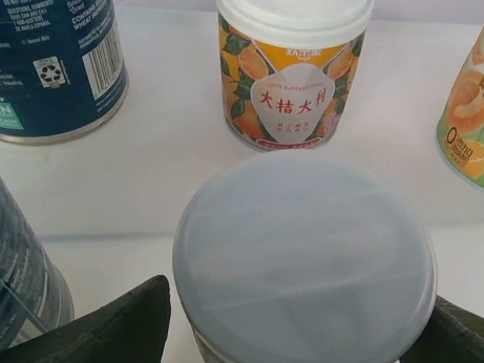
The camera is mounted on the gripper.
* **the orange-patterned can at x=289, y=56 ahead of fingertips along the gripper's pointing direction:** 3.1 in
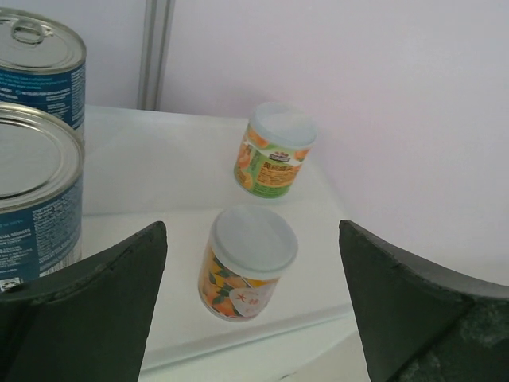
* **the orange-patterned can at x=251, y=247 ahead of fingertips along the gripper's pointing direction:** 1.2 in
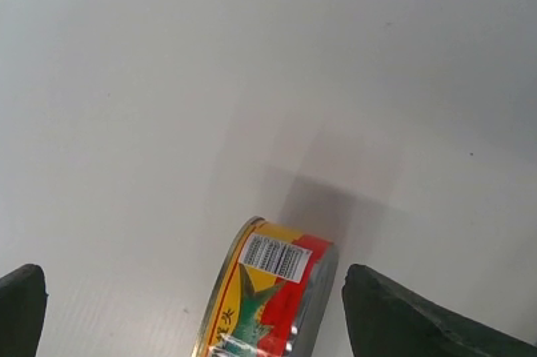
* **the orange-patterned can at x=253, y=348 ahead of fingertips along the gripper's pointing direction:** 0.9 in
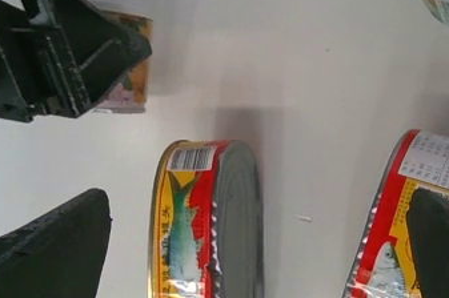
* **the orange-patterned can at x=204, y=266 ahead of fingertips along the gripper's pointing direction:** 2.0 in
